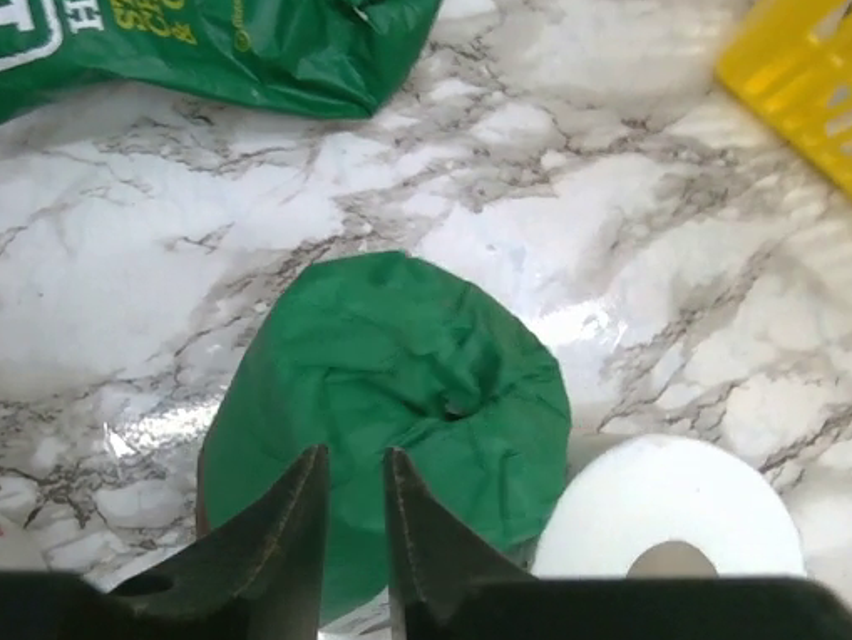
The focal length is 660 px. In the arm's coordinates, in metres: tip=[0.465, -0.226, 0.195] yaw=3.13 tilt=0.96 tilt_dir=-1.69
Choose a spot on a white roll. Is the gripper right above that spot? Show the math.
White roll: pixel (672, 508)
Going straight down, the gripper lands at: (315, 445)
Error right in the picture ≈ 0.116 m
Error up in the picture ≈ -0.019 m
Picture right, in the arm's axes = (cos(yaw), sin(yaw)) = (cos(3.13), sin(3.13)) = (-1.000, 0.012)
Picture up, in the arm's axes = (-sin(yaw), cos(yaw)) = (-0.012, -1.000)
Move = error right * picture right + error up * picture up = 0.116 * (-1.000, 0.012) + (-0.019) * (-0.012, -1.000) = (-0.116, 0.020) m
New position = tip + move = (0.465, -0.226) + (-0.116, 0.020) = (0.349, -0.206) m
Length of the move = sqrt((-0.116)^2 + 0.020^2) = 0.118 m
Lined up (within 0.02 m)? 0.118 >= 0.02, so no
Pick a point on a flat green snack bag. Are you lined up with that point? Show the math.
Flat green snack bag: pixel (178, 39)
Going straight down, the gripper lands at: (315, 445)
Error right in the picture ≈ -0.062 m
Error up in the picture ≈ 0.171 m
Picture right, in the arm's axes = (cos(yaw), sin(yaw)) = (cos(3.13), sin(3.13)) = (-1.000, 0.012)
Picture up, in the arm's axes = (-sin(yaw), cos(yaw)) = (-0.012, -1.000)
Move = error right * picture right + error up * picture up = -0.062 * (-1.000, 0.012) + 0.171 * (-0.012, -1.000) = (0.060, -0.172) m
New position = tip + move = (0.465, -0.226) + (0.060, -0.172) = (0.525, -0.398) m
Length of the move = sqrt(0.060^2 + (-0.172)^2) = 0.182 m
Lined up (within 0.02 m)? 0.182 >= 0.02, so no
